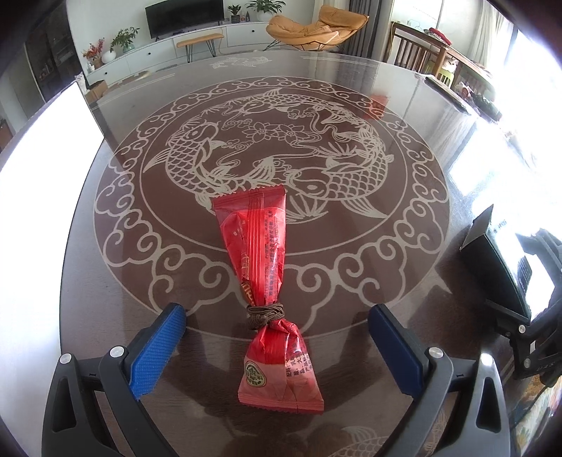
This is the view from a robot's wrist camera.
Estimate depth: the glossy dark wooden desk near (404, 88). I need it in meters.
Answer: 0.292 meters.
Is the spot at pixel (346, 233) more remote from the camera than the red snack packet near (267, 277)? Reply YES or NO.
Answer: YES.
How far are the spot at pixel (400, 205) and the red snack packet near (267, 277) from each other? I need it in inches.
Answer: 5.0 inches.
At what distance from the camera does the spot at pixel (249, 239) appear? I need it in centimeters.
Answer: 10.6 centimeters.
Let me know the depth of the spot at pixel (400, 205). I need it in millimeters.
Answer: 152 millimeters.
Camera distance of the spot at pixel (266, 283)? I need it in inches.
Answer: 3.9 inches.
